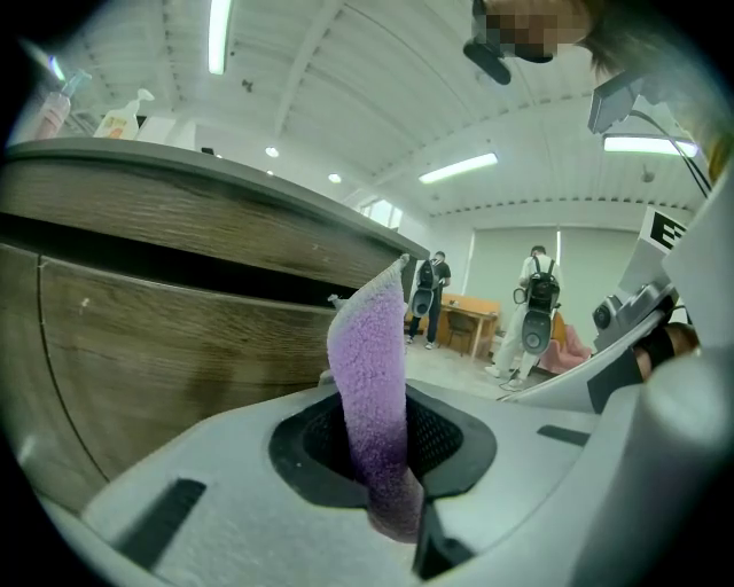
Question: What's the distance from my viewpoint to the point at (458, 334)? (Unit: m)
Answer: 2.83 m

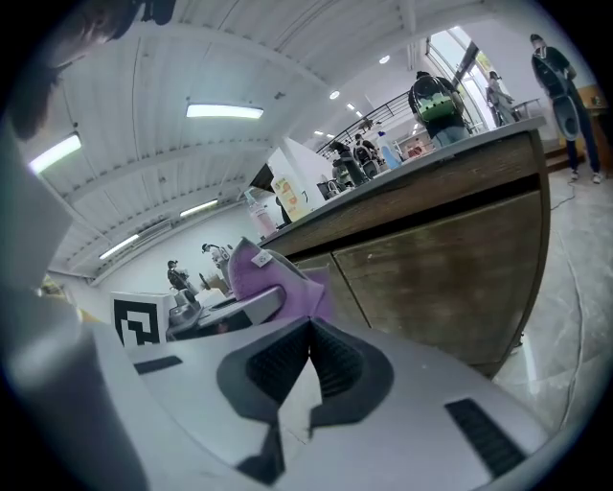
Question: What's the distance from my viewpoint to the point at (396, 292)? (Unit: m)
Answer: 0.26 m

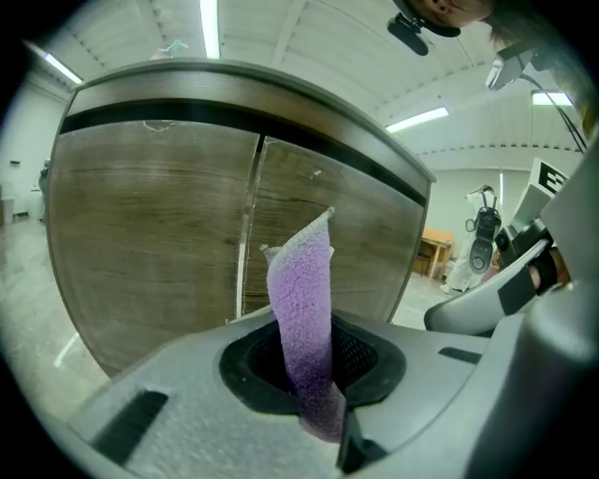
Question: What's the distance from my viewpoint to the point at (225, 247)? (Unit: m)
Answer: 0.15 m

